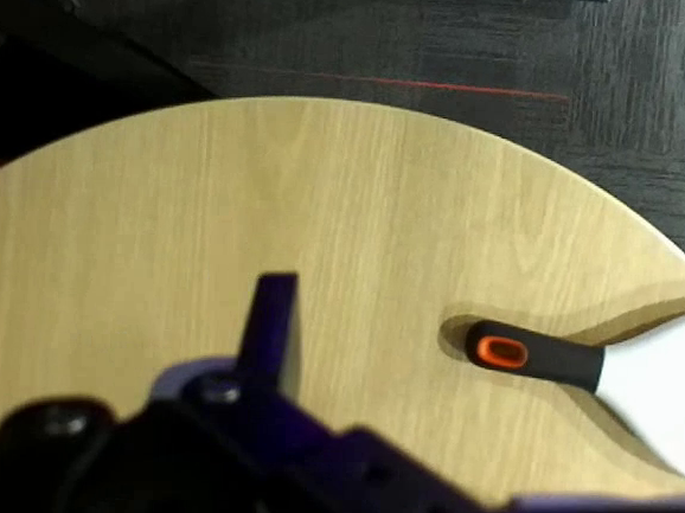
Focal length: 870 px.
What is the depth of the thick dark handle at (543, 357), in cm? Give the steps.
Real size ≈ 10.3 cm
Opposite edges: (466, 338), (600, 372)
Size in the image = √((600 - 466)² + (372 - 338)²) = 138 px
Depth = focal length × real size / size in the image = 870 × 10.3 / 138 = 64.9 cm
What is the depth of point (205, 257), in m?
0.68
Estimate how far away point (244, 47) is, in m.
1.41
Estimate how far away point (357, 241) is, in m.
0.68
